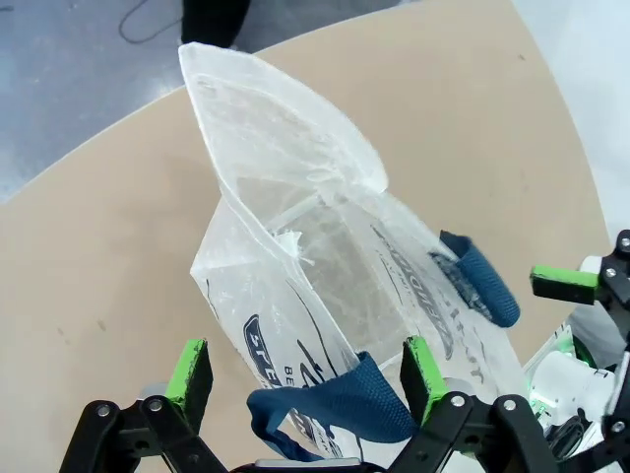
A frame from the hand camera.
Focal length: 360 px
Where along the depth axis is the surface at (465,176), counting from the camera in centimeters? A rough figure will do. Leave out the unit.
46
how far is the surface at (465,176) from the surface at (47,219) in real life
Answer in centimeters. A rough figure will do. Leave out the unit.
54
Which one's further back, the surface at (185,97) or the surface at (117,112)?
surface at (117,112)
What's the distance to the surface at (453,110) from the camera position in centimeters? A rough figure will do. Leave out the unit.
46
